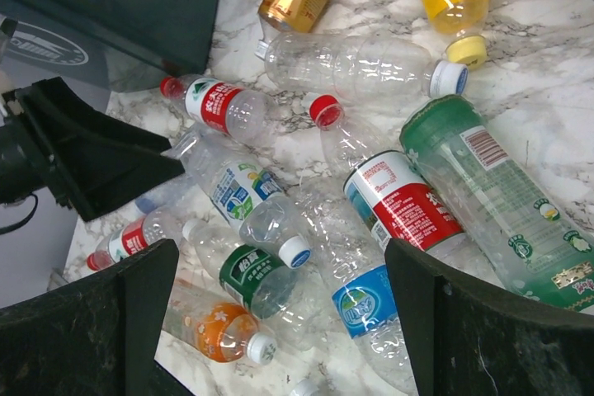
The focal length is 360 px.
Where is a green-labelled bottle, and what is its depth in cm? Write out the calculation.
Pixel: (556, 267)
Endpoints: (412, 115), (590, 305)
Span in the image = √((590 − 412)² + (305 − 115)²) = 260 px
Real span ≈ 17.0 cm
Depth = focal length × real span ÷ span in the image = 360 × 17.0 ÷ 260 = 23.5 cm
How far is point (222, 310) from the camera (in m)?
0.394
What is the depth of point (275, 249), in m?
0.368
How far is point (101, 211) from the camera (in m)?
0.276
